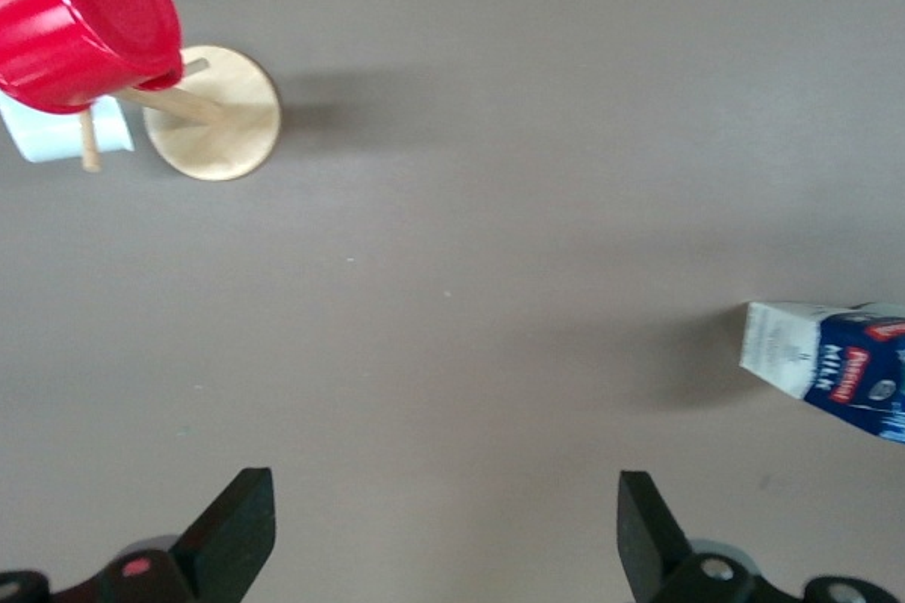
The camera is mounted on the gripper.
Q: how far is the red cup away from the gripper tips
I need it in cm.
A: 27
